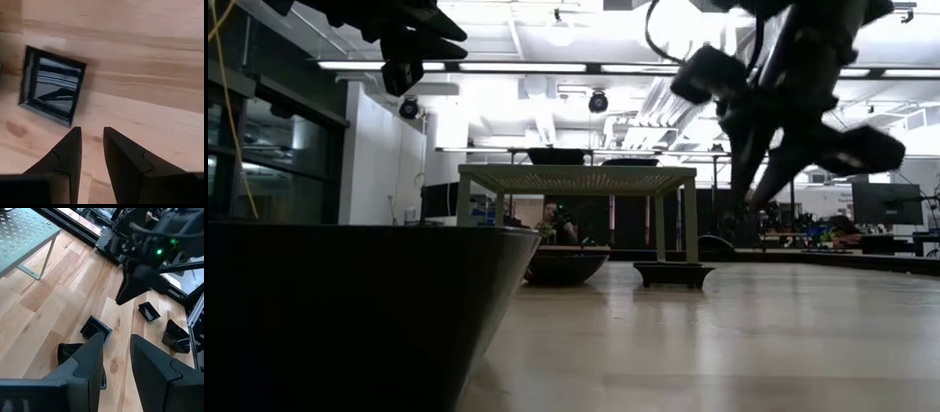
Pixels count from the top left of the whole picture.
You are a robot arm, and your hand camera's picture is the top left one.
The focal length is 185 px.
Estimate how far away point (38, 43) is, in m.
0.181
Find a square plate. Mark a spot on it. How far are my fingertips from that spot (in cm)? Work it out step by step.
Where the fingertips would meet: at (95, 133), depth ≈ 10.9 cm
Square plate: at (52, 85), depth ≈ 17.5 cm
Ahead = object depth - fingertip depth = 17.5 - 10.9 = 6.6 cm
Right of the fingertips ≈ -3.4 cm
Down from the fingertips ≈ -3.4 cm
Total distance = √(ahead² + right² + down²) = √(6.6² + (-3.4)² + (-3.4)²) = 8.2 cm
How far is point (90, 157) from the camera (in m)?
0.190
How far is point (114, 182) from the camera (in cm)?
8.5
